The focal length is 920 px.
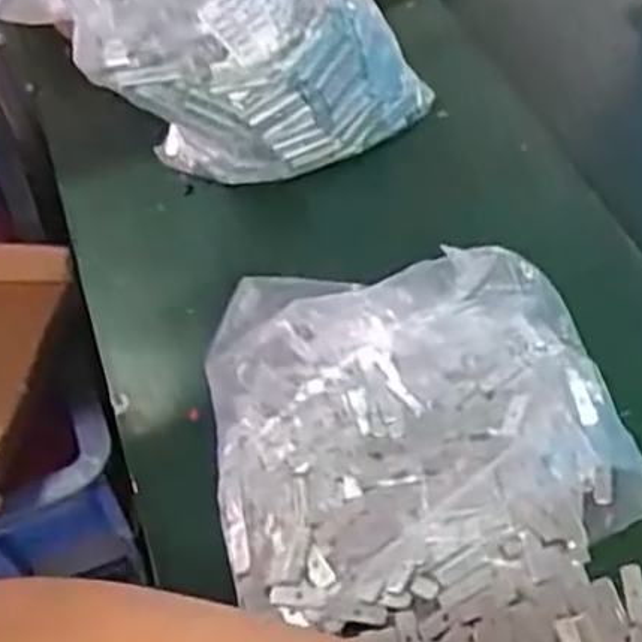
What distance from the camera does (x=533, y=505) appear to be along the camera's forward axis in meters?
0.391

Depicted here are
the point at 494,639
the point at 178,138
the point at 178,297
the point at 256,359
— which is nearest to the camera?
the point at 494,639

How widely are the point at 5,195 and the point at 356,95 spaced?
343mm

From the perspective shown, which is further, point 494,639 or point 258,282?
point 258,282

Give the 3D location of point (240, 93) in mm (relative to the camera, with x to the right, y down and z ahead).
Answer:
(-38, -108, 440)

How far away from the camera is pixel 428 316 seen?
1.414 feet

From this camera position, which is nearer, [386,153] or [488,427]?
[488,427]

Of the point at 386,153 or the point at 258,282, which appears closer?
the point at 258,282

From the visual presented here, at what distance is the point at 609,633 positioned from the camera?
357mm

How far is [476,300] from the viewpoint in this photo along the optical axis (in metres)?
0.432

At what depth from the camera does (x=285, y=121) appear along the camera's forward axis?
473 millimetres

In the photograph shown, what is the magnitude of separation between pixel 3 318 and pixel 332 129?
0.315 metres

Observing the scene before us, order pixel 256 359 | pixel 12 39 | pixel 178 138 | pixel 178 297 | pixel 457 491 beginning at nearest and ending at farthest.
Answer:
pixel 457 491
pixel 256 359
pixel 178 297
pixel 178 138
pixel 12 39

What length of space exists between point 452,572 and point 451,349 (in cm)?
10.9

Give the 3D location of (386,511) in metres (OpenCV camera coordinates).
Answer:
(0.029, 0.083, 0.402)

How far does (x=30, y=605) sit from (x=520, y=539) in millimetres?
195

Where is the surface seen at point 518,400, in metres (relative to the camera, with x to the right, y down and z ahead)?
(0.093, 0.037, 0.426)

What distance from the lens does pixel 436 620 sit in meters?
0.371

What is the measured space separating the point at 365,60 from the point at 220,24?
0.322 feet

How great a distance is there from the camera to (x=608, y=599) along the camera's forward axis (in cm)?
36.8

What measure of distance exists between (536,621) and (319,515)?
103 mm

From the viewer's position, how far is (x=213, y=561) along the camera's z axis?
0.437m

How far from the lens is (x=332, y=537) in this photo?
0.399 m
